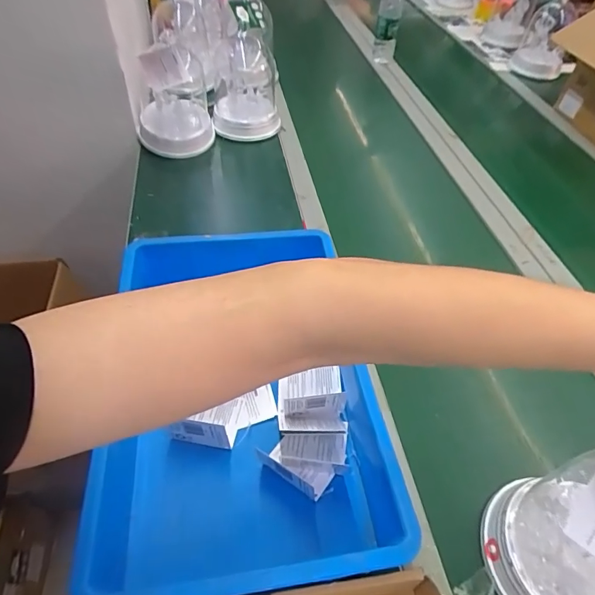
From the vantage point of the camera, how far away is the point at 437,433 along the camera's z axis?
23.61 inches

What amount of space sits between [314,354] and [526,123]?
1355mm

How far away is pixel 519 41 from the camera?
4.571 feet

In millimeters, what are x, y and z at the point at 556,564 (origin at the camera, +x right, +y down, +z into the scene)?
(238, 245, 395)

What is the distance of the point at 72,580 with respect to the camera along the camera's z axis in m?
0.321

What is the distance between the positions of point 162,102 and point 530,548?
0.911m

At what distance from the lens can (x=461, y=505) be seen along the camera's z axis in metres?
0.551

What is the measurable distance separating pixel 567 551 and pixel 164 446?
1.353 ft

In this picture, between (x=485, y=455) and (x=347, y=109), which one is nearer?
(x=485, y=455)

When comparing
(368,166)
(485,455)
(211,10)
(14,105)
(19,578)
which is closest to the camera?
(485,455)

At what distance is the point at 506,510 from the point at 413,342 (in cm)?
31.5

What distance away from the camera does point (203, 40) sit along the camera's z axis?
1.092 meters

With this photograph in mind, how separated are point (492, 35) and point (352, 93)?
0.495m

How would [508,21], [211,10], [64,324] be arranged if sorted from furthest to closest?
[508,21] > [211,10] > [64,324]

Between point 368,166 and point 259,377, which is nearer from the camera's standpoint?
point 259,377

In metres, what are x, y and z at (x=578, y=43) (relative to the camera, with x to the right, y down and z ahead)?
(0.639, -0.576, 0.976)

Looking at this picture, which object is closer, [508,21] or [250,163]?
[250,163]

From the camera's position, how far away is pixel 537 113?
121.3cm

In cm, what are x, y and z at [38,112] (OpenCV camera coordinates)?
(-47.6, -34.1, 79.0)

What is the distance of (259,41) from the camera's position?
89.4 centimetres

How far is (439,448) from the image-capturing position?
1.946 feet

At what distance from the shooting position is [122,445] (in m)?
0.394

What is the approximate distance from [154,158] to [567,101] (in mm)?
1023
